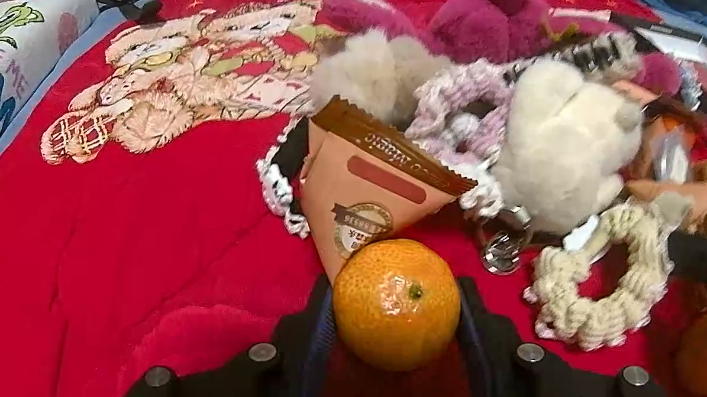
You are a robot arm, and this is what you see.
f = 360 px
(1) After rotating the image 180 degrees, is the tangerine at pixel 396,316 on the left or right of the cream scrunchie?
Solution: Right
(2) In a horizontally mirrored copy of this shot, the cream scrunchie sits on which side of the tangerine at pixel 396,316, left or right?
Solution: Left
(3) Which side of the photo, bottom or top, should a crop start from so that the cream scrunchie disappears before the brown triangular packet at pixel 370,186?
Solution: Bottom
